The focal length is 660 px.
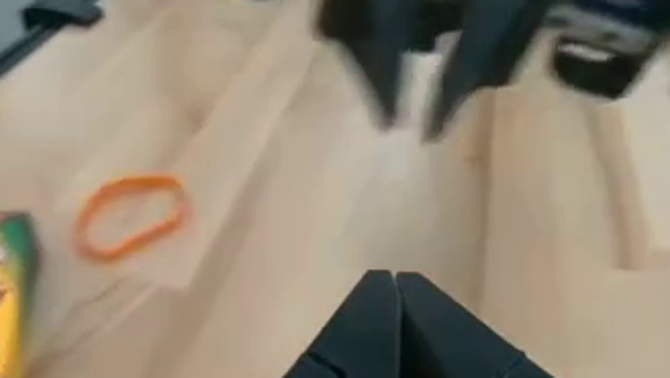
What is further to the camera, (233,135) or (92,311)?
(233,135)

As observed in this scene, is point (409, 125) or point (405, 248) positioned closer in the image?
point (405, 248)

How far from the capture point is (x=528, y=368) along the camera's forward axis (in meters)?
0.071

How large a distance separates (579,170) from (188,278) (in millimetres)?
251

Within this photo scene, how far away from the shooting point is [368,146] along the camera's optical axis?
42.0 cm

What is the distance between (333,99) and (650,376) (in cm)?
26.3

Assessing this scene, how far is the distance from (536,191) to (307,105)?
0.531ft

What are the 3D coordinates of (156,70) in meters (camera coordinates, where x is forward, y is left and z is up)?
(0.473, 0.128, 0.085)

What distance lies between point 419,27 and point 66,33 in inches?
13.31

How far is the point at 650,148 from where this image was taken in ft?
1.461

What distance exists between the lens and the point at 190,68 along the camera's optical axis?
479mm

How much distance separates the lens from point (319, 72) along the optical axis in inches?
19.21

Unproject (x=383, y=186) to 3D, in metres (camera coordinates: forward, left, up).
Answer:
(0.390, -0.028, 0.001)

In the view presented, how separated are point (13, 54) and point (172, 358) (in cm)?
30.5

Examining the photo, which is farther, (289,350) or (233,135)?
(233,135)

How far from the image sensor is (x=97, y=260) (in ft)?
1.076

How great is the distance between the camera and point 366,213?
14.59 inches

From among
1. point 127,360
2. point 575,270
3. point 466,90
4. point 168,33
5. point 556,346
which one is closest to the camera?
point 466,90

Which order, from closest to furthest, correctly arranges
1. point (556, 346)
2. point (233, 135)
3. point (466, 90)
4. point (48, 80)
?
1. point (466, 90)
2. point (556, 346)
3. point (233, 135)
4. point (48, 80)

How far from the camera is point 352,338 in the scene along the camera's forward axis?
79mm

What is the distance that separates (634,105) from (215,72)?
310 mm

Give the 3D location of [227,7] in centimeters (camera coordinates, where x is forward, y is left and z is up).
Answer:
(56.3, 9.1, 15.5)

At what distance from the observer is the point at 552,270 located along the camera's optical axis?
1.132ft
